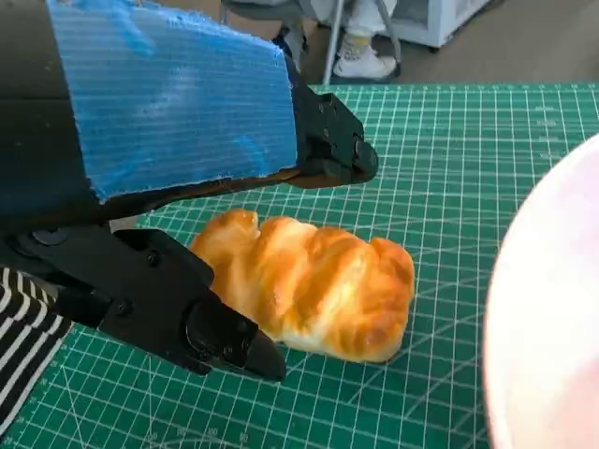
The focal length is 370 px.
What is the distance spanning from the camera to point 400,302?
0.15 meters

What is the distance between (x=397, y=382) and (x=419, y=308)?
39 mm

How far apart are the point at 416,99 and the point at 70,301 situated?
26.8 centimetres

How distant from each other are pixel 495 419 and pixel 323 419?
0.11 meters

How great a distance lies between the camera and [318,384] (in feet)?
0.58

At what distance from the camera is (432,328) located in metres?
0.18

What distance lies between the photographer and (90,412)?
0.19 metres

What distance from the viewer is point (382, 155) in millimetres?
251

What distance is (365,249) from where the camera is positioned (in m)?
0.16

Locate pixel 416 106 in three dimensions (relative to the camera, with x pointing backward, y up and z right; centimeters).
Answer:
(-27.2, 9.0, 8.8)

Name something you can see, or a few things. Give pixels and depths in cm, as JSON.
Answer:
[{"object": "long twisted loaf", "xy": [314, 282], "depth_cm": 15.3}]

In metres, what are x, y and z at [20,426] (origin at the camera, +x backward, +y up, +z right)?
(-0.194, -0.106, -0.148)

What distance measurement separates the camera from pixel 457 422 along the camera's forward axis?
0.511 ft

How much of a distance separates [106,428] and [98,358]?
0.04 metres

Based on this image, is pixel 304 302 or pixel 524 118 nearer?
pixel 304 302

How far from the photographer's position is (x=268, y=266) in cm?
15.4

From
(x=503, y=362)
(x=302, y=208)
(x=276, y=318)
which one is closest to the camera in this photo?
(x=503, y=362)
